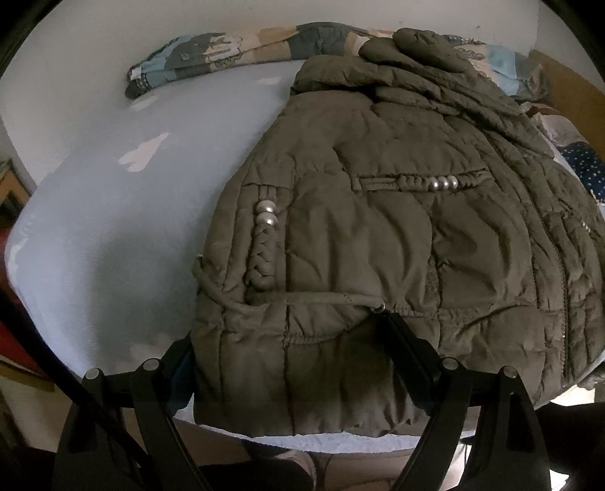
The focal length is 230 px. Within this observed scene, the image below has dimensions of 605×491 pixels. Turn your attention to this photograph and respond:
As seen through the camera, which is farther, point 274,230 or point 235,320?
point 274,230

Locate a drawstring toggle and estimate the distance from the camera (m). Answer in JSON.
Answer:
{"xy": [377, 305], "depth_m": 0.105}

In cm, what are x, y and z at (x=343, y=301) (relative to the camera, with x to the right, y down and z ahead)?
(1.9, 2.3, 10.3)

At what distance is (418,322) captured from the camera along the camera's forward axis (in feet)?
0.341

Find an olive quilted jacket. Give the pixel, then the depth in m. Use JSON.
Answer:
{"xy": [359, 234], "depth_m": 0.120}

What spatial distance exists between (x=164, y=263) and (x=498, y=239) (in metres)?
0.243

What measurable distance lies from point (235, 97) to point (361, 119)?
289 mm

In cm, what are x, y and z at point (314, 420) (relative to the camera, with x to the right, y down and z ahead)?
(0.6, 7.6, 8.4)

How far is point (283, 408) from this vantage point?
85mm

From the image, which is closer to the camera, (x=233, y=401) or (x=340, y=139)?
(x=233, y=401)

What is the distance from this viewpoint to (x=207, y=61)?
1.716 ft

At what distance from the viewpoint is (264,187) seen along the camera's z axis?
137mm

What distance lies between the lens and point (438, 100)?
21.1 cm

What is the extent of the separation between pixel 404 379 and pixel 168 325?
147 millimetres

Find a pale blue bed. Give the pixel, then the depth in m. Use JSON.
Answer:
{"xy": [114, 227], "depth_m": 0.188}

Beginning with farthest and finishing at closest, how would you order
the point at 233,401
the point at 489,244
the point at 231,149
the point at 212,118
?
the point at 212,118 > the point at 231,149 > the point at 489,244 > the point at 233,401

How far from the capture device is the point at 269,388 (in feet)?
0.287

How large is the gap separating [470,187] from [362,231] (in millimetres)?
107

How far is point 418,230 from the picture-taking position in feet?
0.415

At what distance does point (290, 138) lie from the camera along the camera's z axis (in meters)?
0.167
